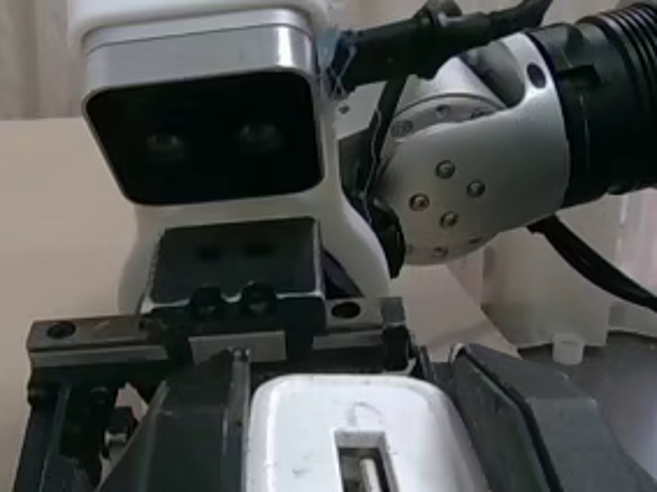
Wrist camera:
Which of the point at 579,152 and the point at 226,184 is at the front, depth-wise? The point at 226,184
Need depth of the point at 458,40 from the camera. 7.5 in
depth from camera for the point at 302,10 6.2 in
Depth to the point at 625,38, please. 10.8 in
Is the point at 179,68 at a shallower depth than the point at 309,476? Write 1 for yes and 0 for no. 0
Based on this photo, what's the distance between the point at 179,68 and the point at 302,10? 0.9 in
